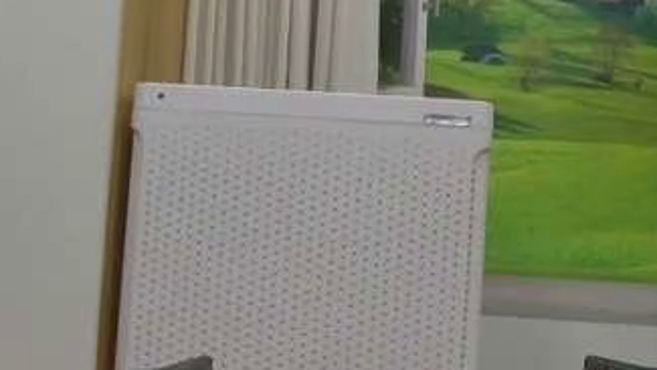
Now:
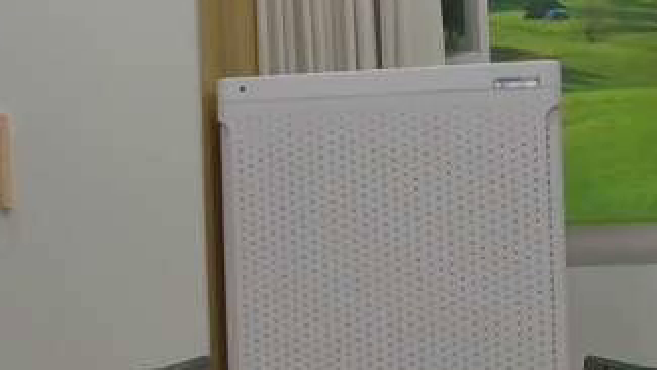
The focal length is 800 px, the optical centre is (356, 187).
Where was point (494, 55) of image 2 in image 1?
[427, 92]
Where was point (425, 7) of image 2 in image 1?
[363, 35]
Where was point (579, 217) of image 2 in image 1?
[495, 265]
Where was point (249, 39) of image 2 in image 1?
[176, 47]
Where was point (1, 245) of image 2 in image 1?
out of view
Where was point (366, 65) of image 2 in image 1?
[297, 87]
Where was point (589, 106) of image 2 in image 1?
[516, 154]
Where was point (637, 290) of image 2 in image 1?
[548, 345]
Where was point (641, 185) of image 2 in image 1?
[561, 239]
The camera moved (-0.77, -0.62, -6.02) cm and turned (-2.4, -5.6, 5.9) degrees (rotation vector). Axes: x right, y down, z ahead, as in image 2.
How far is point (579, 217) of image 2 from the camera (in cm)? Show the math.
Match in image 1: (495, 265)
Lens distortion: small
Corrected for the turn = (495, 265) rotated by (2.4, 5.6, -5.9) degrees = (582, 214)
Shift in x = 582 - 579 = 3 px, too small to triangulate
Depth ~ 169.0 cm
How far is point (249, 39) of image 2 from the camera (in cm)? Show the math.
Match in image 1: (176, 47)
Lens distortion: small
Corrected for the turn = (176, 47) rotated by (2.4, 5.6, -5.9) degrees = (241, 30)
Shift in y = 30 - 39 = -9 px, too small to triangulate
Depth ~ 160.0 cm
